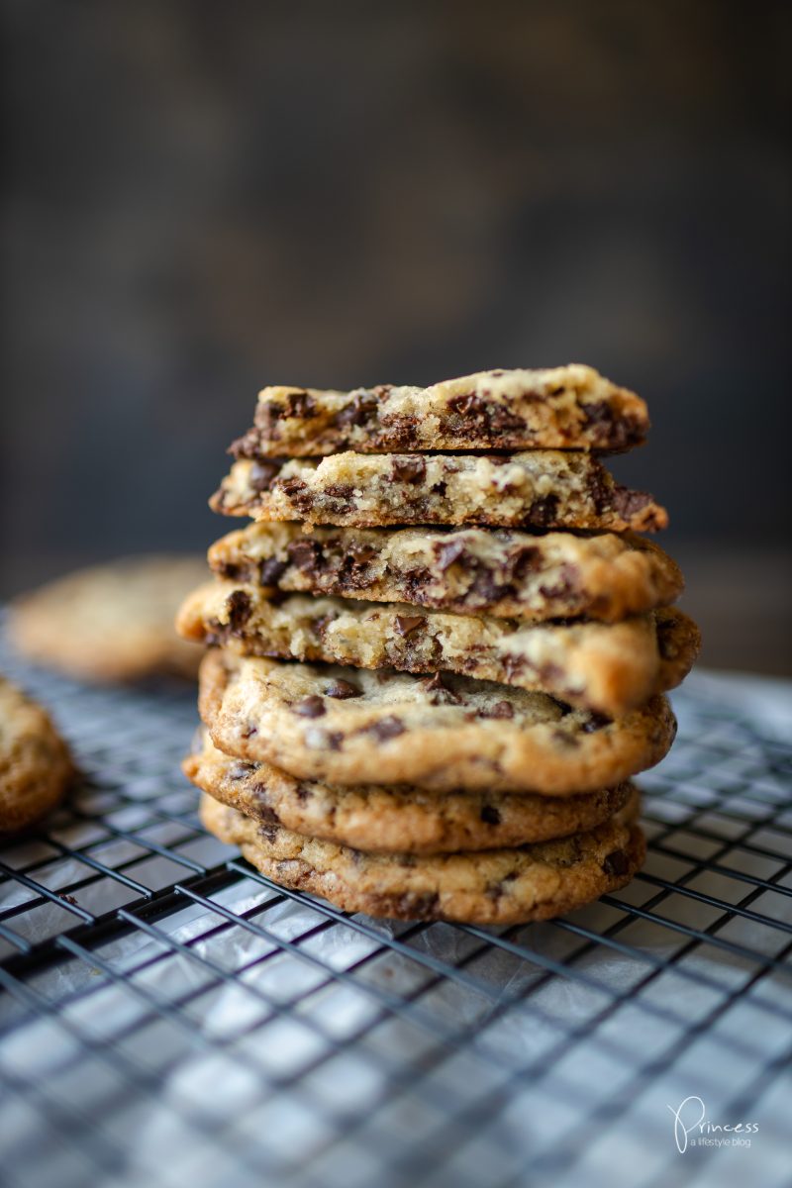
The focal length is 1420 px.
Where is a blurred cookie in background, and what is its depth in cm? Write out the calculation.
Pixel: (111, 619)
Opposite edges: (11, 636), (203, 576)
Apparent size = √((203 - 11)² + (636 - 576)²) = 201 px
Real size ≈ 5.9 cm
Depth = focal length · real size / apparent size = 1420 · 5.9 / 201 = 41.7 cm
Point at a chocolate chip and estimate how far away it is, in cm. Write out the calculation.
Pixel: (482, 415)
Opposite edges: (447, 405), (524, 427)
Apparent size = √((524 - 447)² + (427 - 405)²) = 80 px
Real size ≈ 1.3 cm
Depth = focal length · real size / apparent size = 1420 · 1.3 / 80 = 23.1 cm
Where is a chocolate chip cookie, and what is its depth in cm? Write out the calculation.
Pixel: (451, 642)
Opposite edges: (180, 613), (690, 666)
Apparent size = √((690 - 180)² + (666 - 613)²) = 513 px
Real size ≈ 9.0 cm
Depth = focal length · real size / apparent size = 1420 · 9.0 / 513 = 24.9 cm
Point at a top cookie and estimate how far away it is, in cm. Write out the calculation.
Pixel: (448, 417)
Opposite edges: (232, 445), (644, 406)
Apparent size = √((644 - 232)² + (445 - 406)²) = 414 px
Real size ≈ 7.0 cm
Depth = focal length · real size / apparent size = 1420 · 7.0 / 414 = 24.0 cm
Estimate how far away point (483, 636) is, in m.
0.243
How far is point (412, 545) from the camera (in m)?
0.244
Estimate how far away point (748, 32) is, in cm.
57.9
